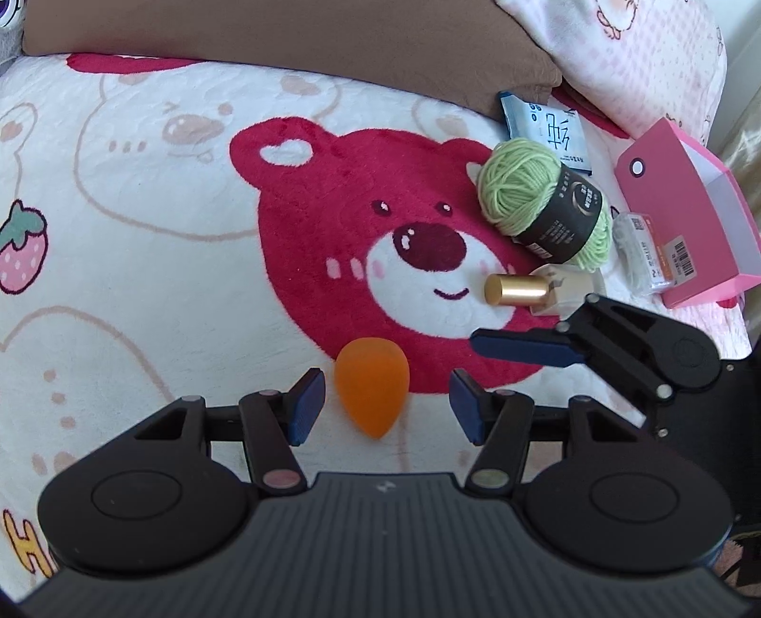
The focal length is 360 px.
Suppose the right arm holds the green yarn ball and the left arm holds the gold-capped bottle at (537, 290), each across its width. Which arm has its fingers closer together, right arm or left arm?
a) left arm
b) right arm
a) left arm
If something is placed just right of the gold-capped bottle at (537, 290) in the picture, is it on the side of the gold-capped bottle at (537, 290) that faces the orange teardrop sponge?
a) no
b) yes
a) no
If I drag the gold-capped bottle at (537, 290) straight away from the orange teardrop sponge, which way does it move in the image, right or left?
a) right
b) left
a) right
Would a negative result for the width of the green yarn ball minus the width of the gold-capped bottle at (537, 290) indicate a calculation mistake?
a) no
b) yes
b) yes
